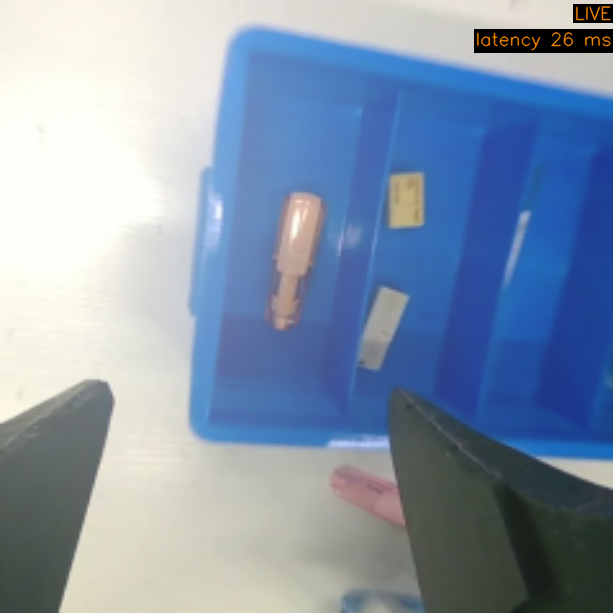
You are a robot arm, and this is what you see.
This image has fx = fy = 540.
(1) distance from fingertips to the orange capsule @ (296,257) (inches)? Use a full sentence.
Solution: The gap from the gripper tips to the orange capsule @ (296,257) is around 7 inches.
